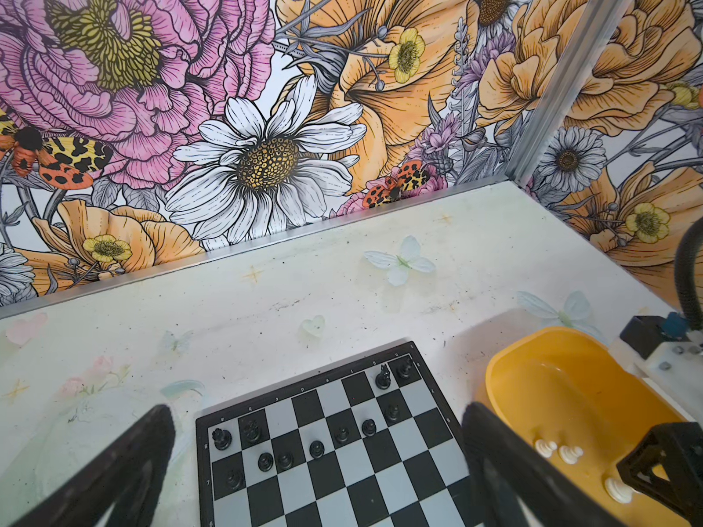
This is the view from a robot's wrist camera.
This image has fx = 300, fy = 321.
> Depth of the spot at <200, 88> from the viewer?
35.1 centimetres.
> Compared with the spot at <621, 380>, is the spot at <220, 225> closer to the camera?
No.
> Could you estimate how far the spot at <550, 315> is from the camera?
47.7 centimetres.
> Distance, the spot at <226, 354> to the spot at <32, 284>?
35.6 centimetres.
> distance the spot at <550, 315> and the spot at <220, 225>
54.3 centimetres.
